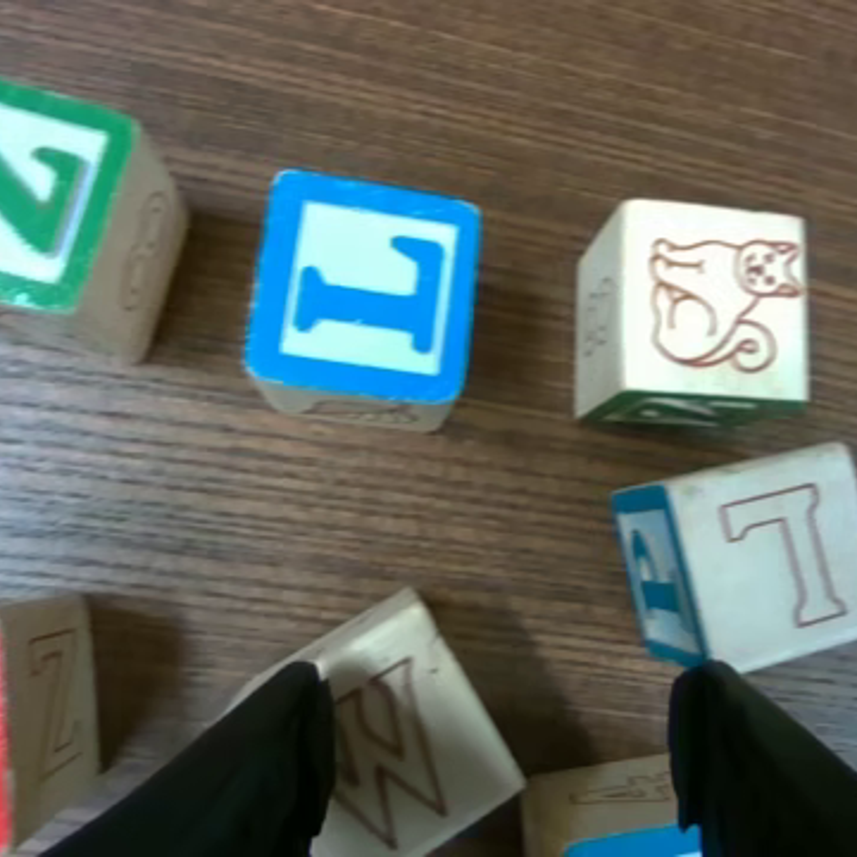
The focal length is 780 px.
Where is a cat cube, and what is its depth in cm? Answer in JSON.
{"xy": [696, 313], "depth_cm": 11.5}
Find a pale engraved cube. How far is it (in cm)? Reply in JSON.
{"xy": [420, 717], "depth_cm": 10.4}
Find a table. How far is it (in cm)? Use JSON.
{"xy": [467, 98], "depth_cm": 14.7}
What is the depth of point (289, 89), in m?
0.141
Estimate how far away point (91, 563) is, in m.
0.126
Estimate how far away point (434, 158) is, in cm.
14.4
